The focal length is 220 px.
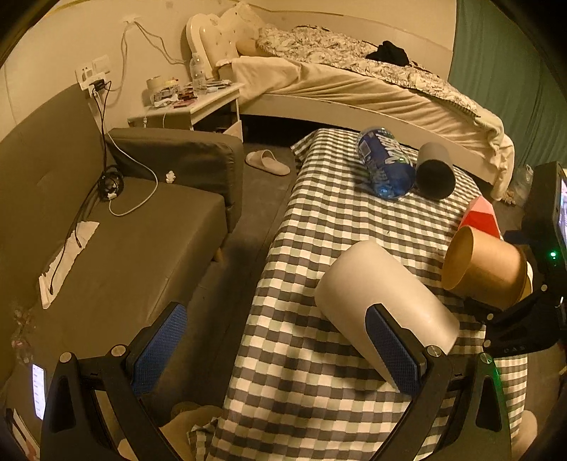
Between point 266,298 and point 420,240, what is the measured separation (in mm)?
201

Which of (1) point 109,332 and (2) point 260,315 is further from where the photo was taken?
(1) point 109,332

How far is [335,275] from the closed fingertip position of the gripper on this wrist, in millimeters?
43

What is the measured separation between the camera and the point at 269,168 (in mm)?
1142

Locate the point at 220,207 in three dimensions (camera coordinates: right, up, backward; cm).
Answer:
(-15.7, 10.2, -61.3)

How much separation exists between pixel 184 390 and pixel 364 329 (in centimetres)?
65.4

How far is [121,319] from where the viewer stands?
36.4cm

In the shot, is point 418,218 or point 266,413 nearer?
point 266,413

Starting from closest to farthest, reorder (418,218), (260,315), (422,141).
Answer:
(260,315), (418,218), (422,141)

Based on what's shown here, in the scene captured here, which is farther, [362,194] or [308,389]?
[362,194]

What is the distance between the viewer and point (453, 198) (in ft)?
0.946

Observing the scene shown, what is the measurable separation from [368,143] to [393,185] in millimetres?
75

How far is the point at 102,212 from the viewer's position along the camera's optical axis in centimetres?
55.2

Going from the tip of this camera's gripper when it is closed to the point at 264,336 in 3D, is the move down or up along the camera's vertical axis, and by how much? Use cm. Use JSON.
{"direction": "down", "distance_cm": 4.1}

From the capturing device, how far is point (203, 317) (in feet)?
2.220

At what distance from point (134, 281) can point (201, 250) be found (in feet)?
0.652

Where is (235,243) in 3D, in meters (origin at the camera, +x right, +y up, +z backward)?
(-0.161, 0.000, -0.869)

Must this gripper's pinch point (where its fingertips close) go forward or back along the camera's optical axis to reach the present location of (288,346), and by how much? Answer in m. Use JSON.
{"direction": "forward", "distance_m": 0.032}

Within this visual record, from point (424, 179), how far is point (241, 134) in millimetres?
1124

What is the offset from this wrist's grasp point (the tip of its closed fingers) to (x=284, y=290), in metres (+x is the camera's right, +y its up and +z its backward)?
(0.008, -0.008, -0.063)

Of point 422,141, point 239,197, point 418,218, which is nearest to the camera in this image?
point 418,218

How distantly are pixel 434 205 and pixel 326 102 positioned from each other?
964 mm

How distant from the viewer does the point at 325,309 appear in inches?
5.83

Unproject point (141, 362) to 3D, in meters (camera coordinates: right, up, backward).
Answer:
(-0.049, -0.044, -0.060)

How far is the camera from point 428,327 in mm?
103

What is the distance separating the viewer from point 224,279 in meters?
0.769

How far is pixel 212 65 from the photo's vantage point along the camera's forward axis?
0.947 m
